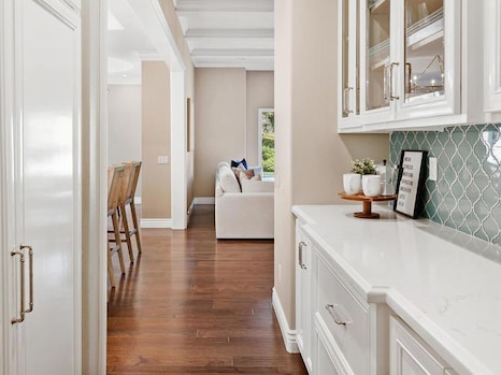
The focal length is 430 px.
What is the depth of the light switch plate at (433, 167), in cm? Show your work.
Endpoints: (433, 156), (433, 181)
True size ≈ 11.8 cm
Size in pixels = 181 - 156 = 25 px
Distance = focal length × true size / size in pixels = 430 × 11.8 / 25 = 203.0 cm
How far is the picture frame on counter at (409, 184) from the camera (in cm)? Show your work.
Endpoints: (415, 149), (408, 217)
True size ≈ 35.2 cm
Size in pixels = √((415 - 408)² + (217 - 149)²) = 68 px
Distance = focal length × true size / size in pixels = 430 × 35.2 / 68 = 222.6 cm
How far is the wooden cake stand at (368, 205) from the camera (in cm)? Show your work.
Endpoints: (338, 194), (396, 197)
True size ≈ 29.9 cm
Size in pixels = √((396 - 338)² + (197 - 194)²) = 58 px
Distance = focal length × true size / size in pixels = 430 × 29.9 / 58 = 221.7 cm
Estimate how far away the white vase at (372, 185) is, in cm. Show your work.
Endpoints: (371, 174), (371, 197)
True size ≈ 11.6 cm
Size in pixels = 197 - 174 = 23 px
Distance = focal length × true size / size in pixels = 430 × 11.6 / 23 = 216.9 cm
